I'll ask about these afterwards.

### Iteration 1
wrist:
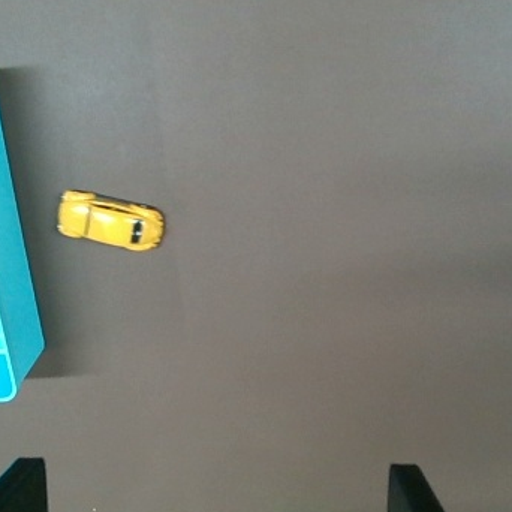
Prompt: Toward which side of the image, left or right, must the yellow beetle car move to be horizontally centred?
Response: Right


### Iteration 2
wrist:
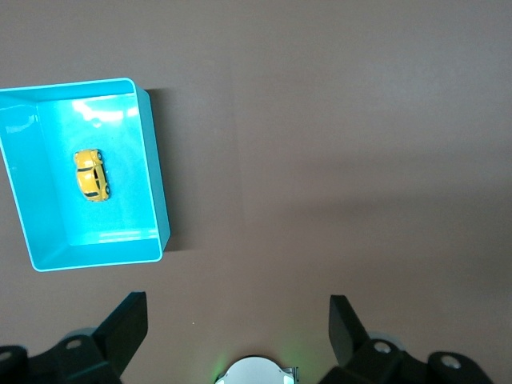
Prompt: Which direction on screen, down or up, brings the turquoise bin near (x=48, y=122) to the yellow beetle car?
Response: Down

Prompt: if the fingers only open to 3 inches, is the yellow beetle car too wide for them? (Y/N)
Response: N

